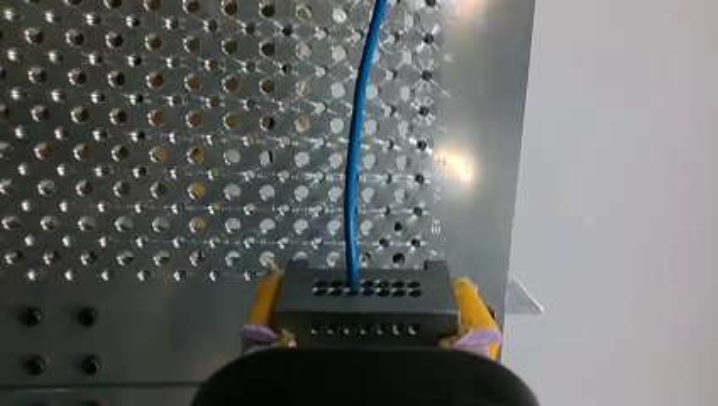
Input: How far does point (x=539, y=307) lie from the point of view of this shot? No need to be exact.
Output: 35 cm
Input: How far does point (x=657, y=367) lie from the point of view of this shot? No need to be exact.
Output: 38 cm
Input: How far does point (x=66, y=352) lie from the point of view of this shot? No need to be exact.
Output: 30 cm
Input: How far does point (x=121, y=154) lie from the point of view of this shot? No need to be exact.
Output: 29 cm
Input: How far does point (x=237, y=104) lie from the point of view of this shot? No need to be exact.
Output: 29 cm
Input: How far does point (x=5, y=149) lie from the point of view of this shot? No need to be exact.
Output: 28 cm
